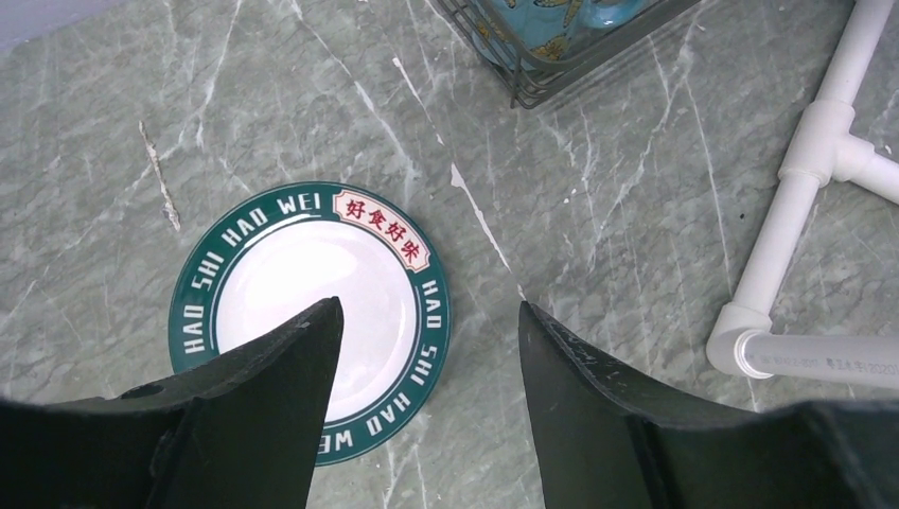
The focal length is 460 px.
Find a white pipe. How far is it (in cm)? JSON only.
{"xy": [847, 360], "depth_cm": 22.6}
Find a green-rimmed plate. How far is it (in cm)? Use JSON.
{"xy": [316, 241], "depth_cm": 34.9}
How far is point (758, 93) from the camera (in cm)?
39.4
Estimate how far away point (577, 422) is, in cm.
8.4
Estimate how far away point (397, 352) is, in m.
0.336
